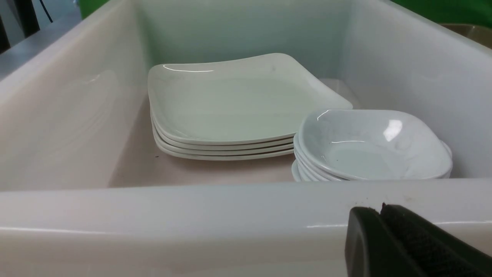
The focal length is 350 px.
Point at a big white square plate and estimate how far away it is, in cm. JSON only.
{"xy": [240, 101], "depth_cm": 48.2}
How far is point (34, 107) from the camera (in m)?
0.261
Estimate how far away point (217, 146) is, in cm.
36.1
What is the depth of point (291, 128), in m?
0.405
